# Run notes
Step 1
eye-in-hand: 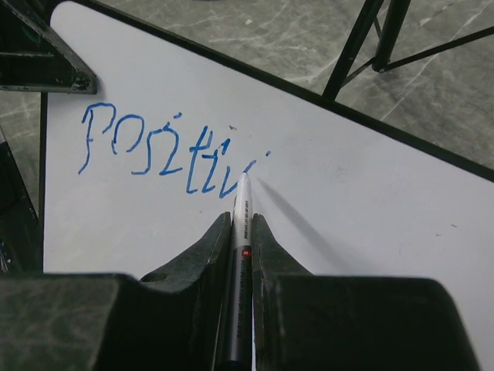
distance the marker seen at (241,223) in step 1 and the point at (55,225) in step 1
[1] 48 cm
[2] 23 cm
[2] 23 cm
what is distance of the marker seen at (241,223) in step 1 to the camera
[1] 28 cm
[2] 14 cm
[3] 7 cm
[2] 14 cm
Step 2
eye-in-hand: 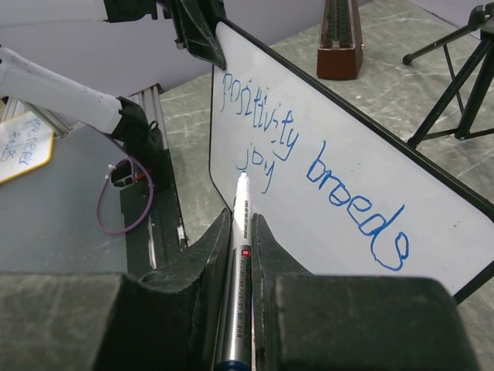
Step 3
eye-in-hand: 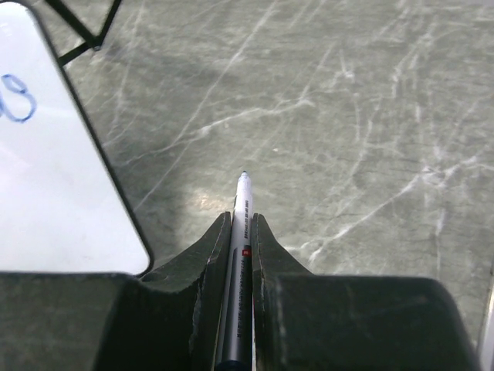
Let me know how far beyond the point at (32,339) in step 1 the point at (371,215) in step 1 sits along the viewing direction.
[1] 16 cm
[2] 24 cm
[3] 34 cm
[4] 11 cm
[1] 16 cm
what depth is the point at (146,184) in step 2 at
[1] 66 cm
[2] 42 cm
[1] 66 cm
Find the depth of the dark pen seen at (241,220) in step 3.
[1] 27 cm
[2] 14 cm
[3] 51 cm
[2] 14 cm
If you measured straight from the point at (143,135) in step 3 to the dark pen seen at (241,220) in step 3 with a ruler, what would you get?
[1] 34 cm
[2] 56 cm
[1] 34 cm
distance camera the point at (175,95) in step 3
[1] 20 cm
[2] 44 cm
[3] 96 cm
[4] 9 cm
[2] 44 cm
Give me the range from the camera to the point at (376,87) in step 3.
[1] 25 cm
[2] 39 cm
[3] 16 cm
[2] 39 cm
